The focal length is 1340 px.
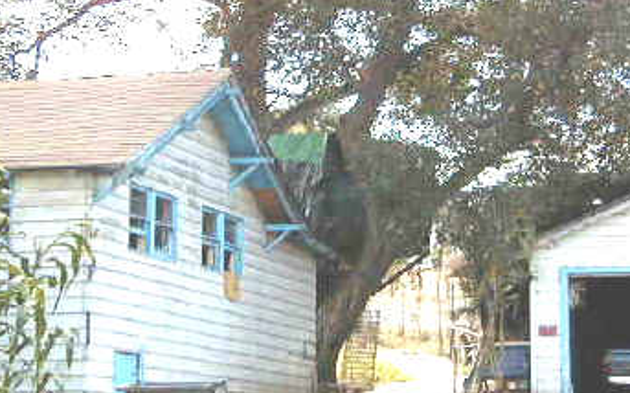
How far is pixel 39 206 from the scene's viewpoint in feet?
56.3

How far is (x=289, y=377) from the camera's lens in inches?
941

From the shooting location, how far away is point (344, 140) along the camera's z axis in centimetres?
2655

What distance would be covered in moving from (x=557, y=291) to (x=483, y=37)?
15.7 ft

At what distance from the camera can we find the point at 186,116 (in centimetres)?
1852

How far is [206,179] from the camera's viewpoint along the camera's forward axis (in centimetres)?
2037

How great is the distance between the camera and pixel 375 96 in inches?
1061

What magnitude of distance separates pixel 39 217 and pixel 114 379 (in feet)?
7.52

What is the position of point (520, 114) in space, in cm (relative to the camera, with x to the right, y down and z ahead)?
(384, -152, 2482)

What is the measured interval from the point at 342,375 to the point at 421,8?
1026 centimetres

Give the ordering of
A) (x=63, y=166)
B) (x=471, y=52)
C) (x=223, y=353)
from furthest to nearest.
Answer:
(x=471, y=52) → (x=223, y=353) → (x=63, y=166)

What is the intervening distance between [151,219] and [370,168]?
6683 millimetres

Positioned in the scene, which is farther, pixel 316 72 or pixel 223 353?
pixel 316 72

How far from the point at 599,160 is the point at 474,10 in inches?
151

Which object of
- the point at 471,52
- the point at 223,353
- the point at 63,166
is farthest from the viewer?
the point at 471,52

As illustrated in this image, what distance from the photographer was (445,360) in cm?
4424

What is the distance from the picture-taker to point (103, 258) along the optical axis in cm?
1725

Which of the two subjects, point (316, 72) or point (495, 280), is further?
point (316, 72)

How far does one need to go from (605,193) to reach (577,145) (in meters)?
2.01

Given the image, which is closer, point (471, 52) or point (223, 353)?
point (223, 353)

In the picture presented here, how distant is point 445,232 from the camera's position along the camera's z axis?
23.6m

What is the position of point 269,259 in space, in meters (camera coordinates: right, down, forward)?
(-0.79, 1.09, 23.07)

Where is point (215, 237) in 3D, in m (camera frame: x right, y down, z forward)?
(-1.54, 0.64, 20.77)
